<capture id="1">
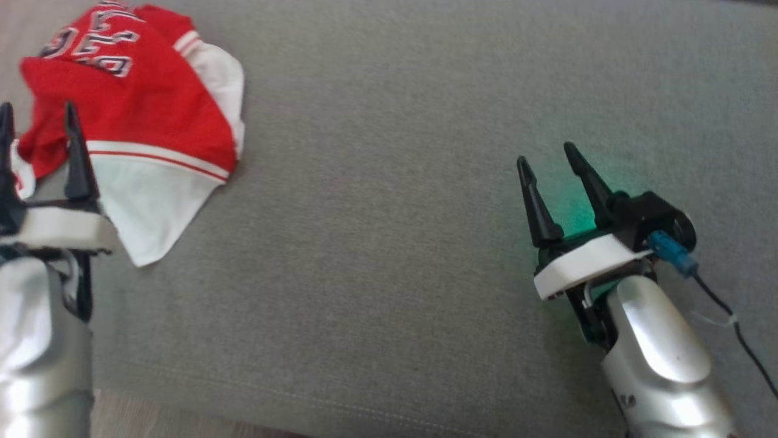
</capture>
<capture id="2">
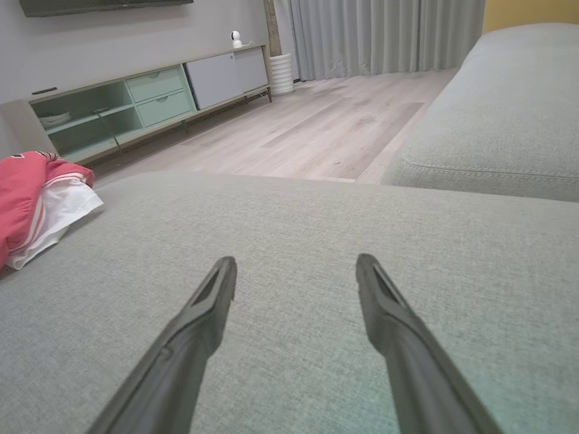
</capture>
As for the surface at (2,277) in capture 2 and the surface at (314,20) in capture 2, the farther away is the surface at (314,20) in capture 2.
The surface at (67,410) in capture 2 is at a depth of 0.5 feet.
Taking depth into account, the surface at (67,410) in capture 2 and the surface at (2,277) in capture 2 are 0.7 feet apart.
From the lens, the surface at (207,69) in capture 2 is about 7.4 feet away.
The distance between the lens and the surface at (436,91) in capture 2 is 7.4 feet.
